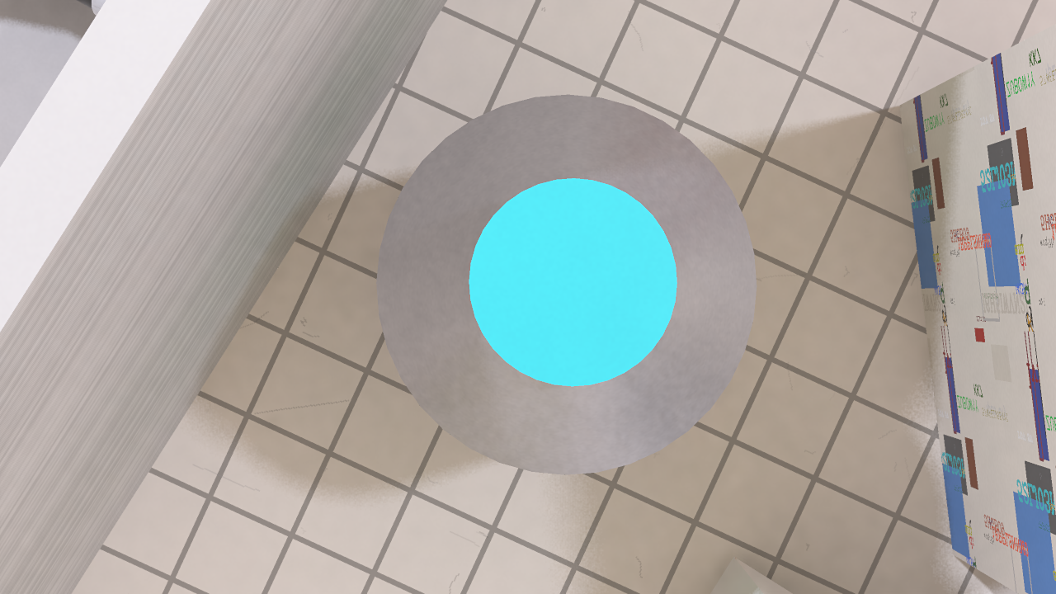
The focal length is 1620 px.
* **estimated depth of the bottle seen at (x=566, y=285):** 23.4 cm
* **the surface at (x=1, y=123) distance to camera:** 36.0 cm
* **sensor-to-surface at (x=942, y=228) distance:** 33.8 cm
